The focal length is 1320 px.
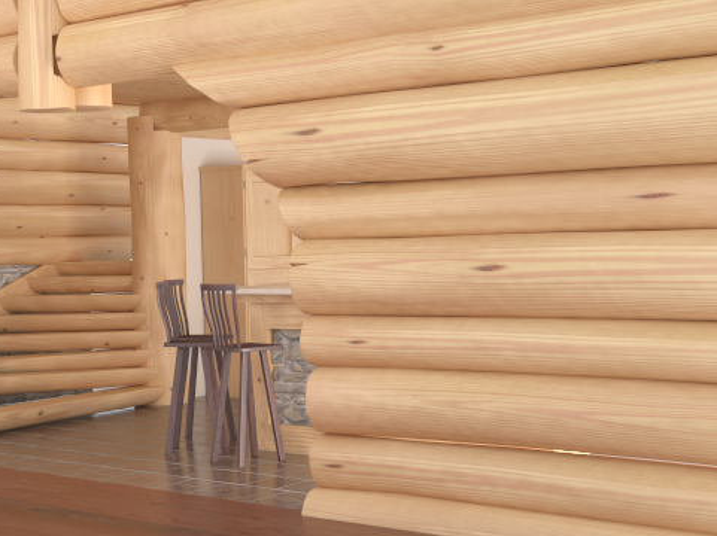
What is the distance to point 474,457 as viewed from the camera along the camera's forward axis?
7307 mm

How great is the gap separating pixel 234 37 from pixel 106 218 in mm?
6517

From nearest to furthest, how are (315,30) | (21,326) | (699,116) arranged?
(699,116) < (315,30) < (21,326)

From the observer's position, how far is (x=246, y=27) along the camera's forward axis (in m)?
8.06

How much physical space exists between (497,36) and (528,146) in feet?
2.10

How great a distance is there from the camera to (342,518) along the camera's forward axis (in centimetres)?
767

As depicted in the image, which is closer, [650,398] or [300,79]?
[650,398]

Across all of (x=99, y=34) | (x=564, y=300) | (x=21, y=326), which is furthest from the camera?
(x=21, y=326)

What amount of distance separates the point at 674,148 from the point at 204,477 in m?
4.11

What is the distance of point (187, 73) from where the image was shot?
842 cm

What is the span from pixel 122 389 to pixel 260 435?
2983mm

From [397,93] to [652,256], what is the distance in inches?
69.4

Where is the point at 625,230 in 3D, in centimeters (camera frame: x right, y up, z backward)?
(135, 20, -694)

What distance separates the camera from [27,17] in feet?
29.7

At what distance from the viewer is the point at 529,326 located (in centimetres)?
711

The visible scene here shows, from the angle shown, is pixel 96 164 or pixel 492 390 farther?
pixel 96 164

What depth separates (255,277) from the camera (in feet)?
44.7

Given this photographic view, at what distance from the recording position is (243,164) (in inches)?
568

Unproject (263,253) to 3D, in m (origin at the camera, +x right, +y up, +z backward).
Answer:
(-1.00, 0.15, -13.79)

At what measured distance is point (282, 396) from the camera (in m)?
10.2

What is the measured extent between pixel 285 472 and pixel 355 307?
78.5 inches

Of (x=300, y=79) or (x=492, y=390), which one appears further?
(x=300, y=79)

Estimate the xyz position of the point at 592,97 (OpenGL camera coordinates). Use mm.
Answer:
(1160, 855, -6778)
